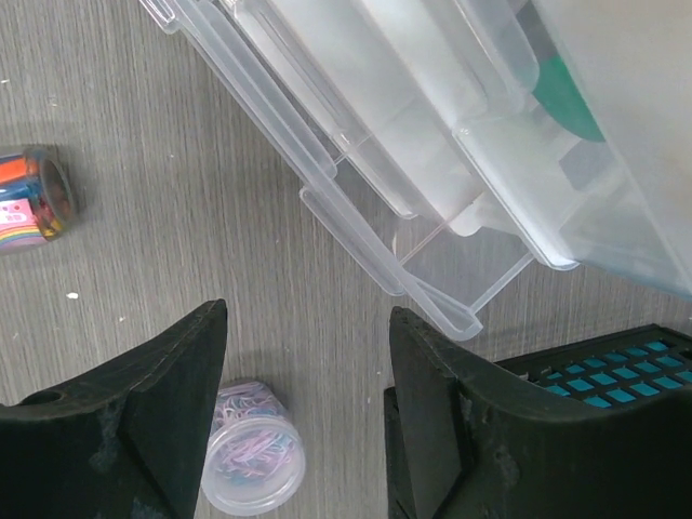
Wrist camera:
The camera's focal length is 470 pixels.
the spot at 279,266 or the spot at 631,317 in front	the spot at 279,266
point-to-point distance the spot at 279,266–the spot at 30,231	13.6 cm
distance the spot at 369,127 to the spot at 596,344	26.7 cm
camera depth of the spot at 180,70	24.5 cm
